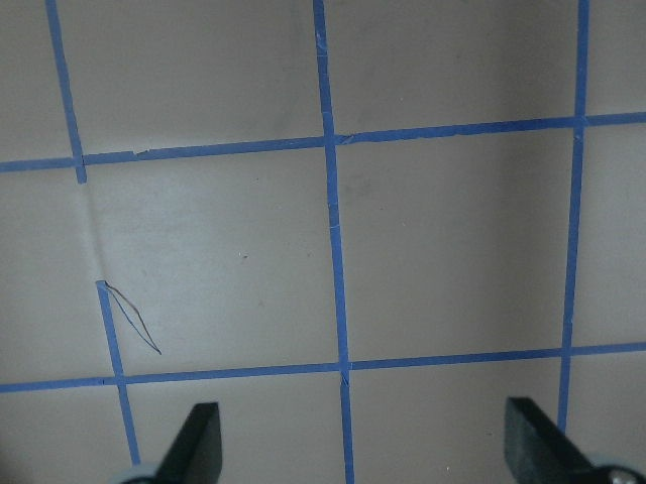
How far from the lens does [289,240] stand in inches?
18.72

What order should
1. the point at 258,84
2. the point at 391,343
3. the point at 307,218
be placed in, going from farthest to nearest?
the point at 391,343 > the point at 307,218 > the point at 258,84

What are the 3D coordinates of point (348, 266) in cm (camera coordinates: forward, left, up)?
(48.2, -2.4, -2.5)

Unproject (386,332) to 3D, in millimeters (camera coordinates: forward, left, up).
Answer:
(499, -65, -96)

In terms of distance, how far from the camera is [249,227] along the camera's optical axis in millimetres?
473

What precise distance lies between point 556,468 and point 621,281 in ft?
1.47

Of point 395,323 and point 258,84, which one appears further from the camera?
point 395,323

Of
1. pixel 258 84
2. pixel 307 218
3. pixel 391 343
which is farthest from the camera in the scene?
pixel 391 343

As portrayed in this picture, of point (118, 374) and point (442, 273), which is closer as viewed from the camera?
point (442, 273)

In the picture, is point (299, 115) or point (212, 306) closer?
point (299, 115)

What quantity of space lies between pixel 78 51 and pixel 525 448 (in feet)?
1.56

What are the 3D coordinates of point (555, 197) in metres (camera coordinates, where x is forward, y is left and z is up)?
(0.463, -0.227, 0.044)

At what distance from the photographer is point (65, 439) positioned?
535 mm

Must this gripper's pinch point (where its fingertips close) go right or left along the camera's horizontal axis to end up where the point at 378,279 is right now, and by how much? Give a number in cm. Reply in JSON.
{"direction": "right", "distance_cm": 4.3}

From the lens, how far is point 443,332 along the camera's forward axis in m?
0.50

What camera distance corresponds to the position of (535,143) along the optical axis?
1.477ft

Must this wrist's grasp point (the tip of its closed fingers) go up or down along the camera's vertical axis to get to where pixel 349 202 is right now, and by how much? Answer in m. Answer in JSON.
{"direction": "up", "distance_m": 0.097}

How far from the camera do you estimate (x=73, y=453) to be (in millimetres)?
540

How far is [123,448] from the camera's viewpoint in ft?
1.76

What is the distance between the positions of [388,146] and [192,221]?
0.21 m

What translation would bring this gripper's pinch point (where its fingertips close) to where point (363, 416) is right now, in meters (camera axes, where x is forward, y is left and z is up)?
(0.364, -0.031, -0.138)

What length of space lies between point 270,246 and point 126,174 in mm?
157

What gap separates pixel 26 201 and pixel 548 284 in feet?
1.76

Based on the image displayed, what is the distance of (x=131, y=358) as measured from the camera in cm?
50.9

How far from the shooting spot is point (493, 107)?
443mm

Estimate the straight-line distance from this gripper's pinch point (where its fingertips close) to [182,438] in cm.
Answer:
6.2

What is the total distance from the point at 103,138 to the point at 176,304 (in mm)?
180
